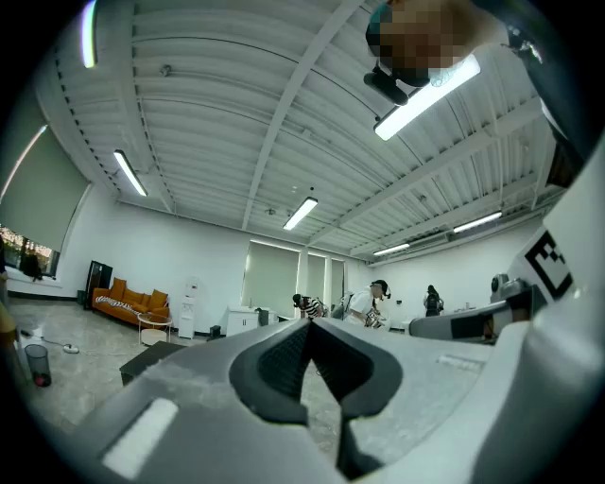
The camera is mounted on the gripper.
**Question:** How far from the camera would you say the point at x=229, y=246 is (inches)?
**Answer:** I'd estimate 126.7 in.

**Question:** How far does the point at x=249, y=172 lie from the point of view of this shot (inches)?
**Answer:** Roughly 74.4 in from the viewpoint.

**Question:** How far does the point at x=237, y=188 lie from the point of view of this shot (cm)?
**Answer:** That's 221.0 cm.

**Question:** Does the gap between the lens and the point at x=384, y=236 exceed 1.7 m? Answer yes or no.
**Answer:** Yes.

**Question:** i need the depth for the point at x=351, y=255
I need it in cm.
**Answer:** That's 461.6 cm.

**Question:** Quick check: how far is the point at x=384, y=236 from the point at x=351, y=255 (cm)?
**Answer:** It's about 132.3 cm.

